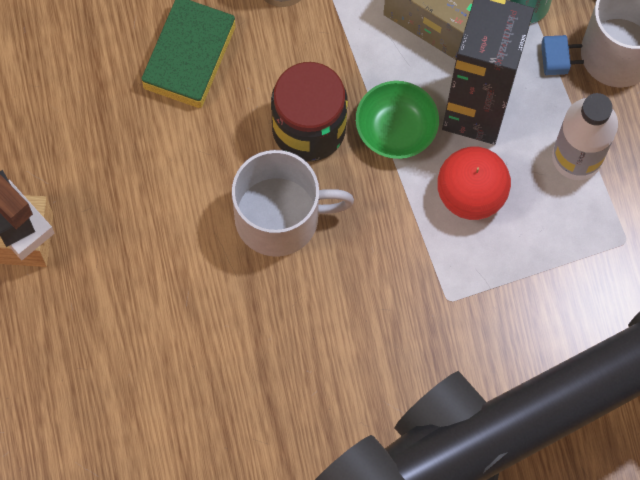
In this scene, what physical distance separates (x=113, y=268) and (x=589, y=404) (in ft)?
1.779

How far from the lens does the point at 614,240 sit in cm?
200.2

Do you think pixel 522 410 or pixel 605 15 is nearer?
pixel 522 410

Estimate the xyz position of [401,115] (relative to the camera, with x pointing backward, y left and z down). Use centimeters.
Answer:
(-203.8, -8.8, -13.5)

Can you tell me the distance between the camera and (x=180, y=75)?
2026 mm

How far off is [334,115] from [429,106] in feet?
0.453

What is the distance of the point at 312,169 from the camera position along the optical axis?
1936 millimetres

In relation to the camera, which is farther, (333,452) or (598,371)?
(333,452)

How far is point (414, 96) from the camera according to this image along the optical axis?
203.5 centimetres

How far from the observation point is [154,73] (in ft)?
6.647

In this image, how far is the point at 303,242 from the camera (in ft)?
6.503

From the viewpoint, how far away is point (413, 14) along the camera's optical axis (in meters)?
2.027

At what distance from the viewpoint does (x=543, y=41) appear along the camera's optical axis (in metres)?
2.050

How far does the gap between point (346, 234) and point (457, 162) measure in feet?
0.473

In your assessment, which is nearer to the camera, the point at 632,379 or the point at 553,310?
the point at 632,379

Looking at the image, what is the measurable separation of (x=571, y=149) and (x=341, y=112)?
0.793ft

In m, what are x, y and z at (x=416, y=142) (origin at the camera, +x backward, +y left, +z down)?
(-2.027, -0.104, -0.105)

